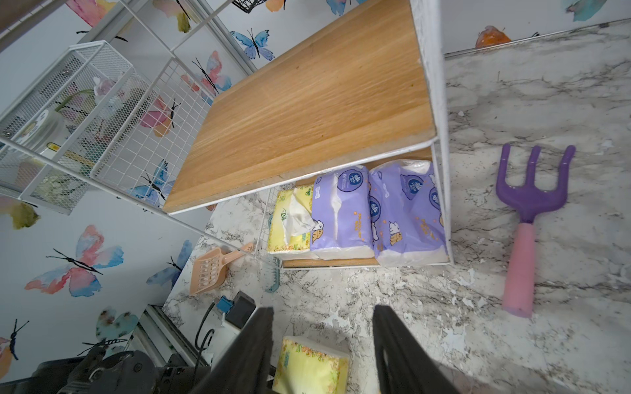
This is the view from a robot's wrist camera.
The TCP must translate sideways to align with the purple fork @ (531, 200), by 10.9 inches to the right.
To land the fingertips on the pale yellow tissue box @ (312, 368), translate the gripper 0.3 inches to the left, 9.1 inches down and 4.0 inches forward.
Counting only the direction the gripper points, the purple pack @ (406, 216) is ahead of the jaw tips by 7.8 inches.
